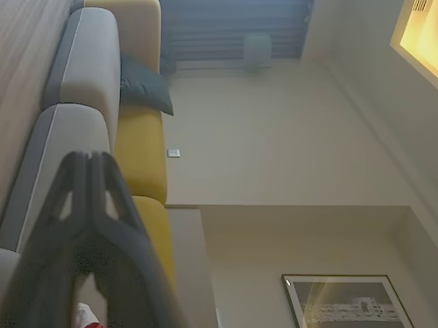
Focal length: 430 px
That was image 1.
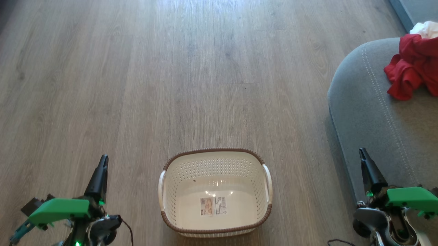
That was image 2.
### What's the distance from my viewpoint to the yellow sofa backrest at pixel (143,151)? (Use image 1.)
2.49 meters

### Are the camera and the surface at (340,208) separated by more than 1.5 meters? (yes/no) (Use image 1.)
yes

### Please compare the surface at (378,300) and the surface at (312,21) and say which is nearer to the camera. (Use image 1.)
the surface at (378,300)

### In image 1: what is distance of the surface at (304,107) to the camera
3.76 meters

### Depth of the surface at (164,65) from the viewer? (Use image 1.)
3.90 meters

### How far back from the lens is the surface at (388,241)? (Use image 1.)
3.16 meters

